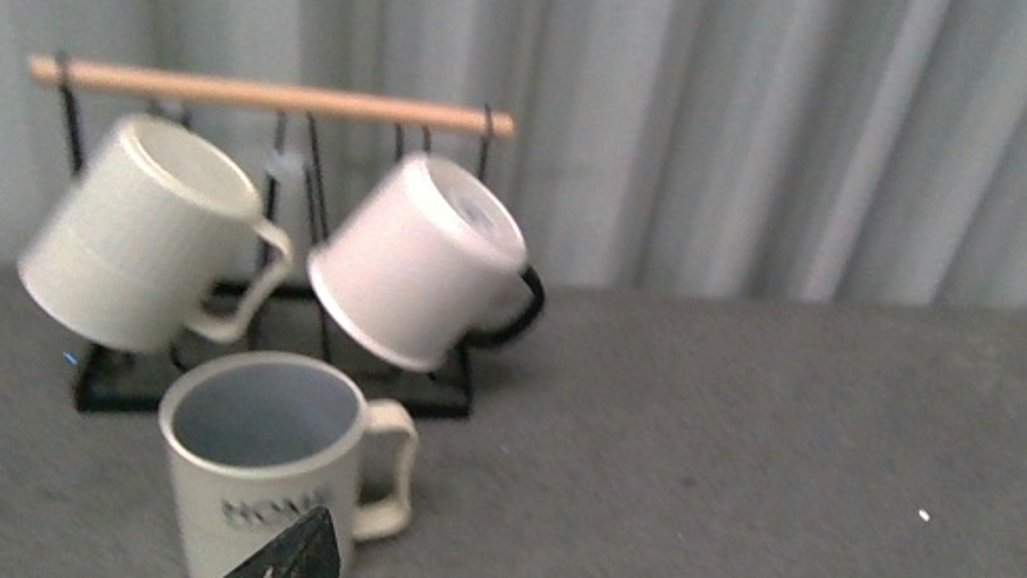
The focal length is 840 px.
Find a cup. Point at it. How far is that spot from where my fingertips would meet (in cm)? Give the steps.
Where the fingertips would meet: pixel (666, 530), depth ~ 10.0 cm
Cup: pixel (264, 427), depth ~ 41.5 cm
Ahead = object depth - fingertip depth = 41.5 - 10.0 = 31.5 cm
Right of the fingertips ~ -17.4 cm
Down from the fingertips ~ 2.0 cm
Straight-line distance = sqrt(ahead**2 + right**2 + down**2) = sqrt(31.5**2 + (-17.4)**2 + 2.0**2) = 36.0 cm
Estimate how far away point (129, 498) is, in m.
0.429
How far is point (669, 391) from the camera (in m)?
0.614
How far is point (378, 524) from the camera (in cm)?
43.0
